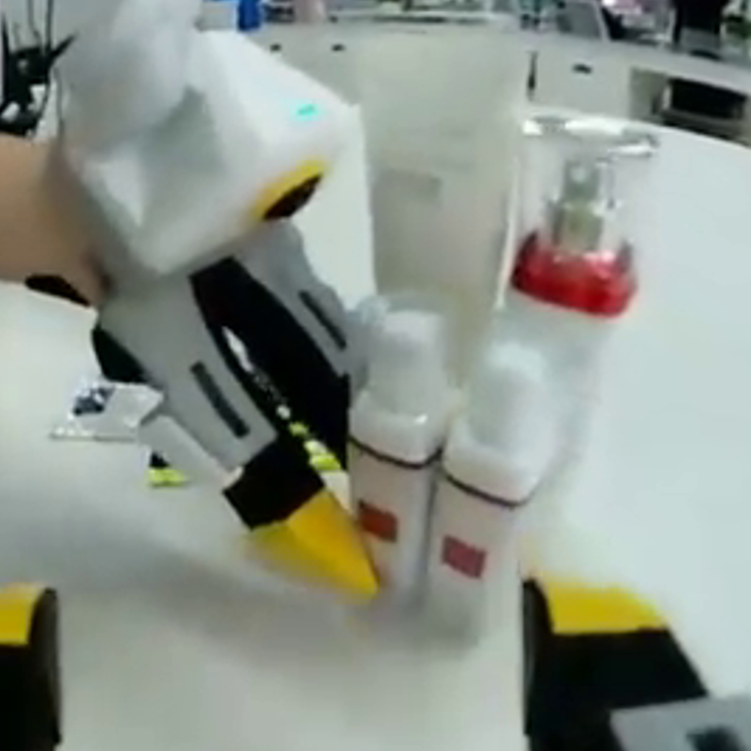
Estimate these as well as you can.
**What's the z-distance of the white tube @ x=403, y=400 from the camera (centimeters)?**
15.7 centimeters

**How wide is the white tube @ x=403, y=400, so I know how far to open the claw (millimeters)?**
25 millimeters

